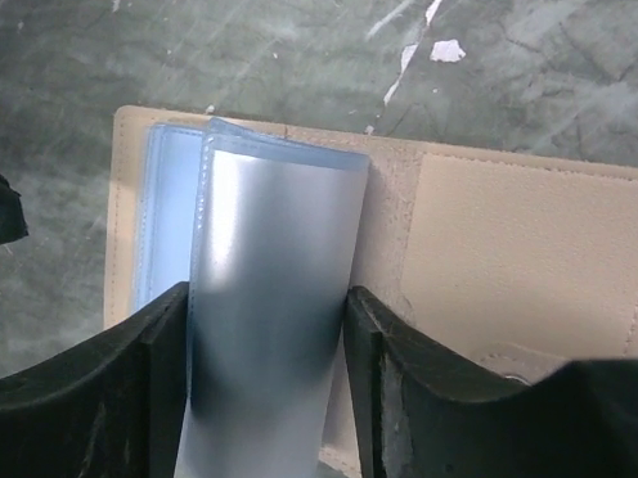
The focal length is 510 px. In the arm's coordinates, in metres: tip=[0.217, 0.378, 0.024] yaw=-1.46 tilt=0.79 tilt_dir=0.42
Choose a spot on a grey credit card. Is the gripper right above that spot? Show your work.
Grey credit card: at (274, 225)
Where the gripper would land: (279, 291)
Gap right in the image ≈ 0.009 m
Gap up in the image ≈ 0.023 m
Image right, in the arm's axes = (cos(yaw), sin(yaw)) = (cos(-1.46), sin(-1.46)) = (0.111, -0.994)
Image up, in the arm's axes = (-sin(yaw), cos(yaw)) = (0.994, 0.111)
Move = gap right * image right + gap up * image up = 0.009 * (0.111, -0.994) + 0.023 * (0.994, 0.111) = (0.024, -0.006) m
New position = tip + move = (0.217, 0.378) + (0.024, -0.006) = (0.241, 0.372) m
Distance to move = sqrt(0.024^2 + (-0.006)^2) = 0.025 m
Lined up (within 0.02 m)? 0.025 >= 0.02, so no
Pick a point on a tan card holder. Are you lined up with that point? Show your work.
Tan card holder: at (526, 238)
Where the gripper would land: (279, 291)
Gap right in the image ≈ 0.068 m
Gap up in the image ≈ 0.017 m
Image right, in the arm's axes = (cos(yaw), sin(yaw)) = (cos(-1.46), sin(-1.46)) = (0.111, -0.994)
Image up, in the arm's axes = (-sin(yaw), cos(yaw)) = (0.994, 0.111)
Move = gap right * image right + gap up * image up = 0.068 * (0.111, -0.994) + 0.017 * (0.994, 0.111) = (0.024, -0.066) m
New position = tip + move = (0.217, 0.378) + (0.024, -0.066) = (0.241, 0.312) m
Distance to move = sqrt(0.024^2 + (-0.066)^2) = 0.070 m
Lined up (within 0.02 m)? 0.070 >= 0.02, so no
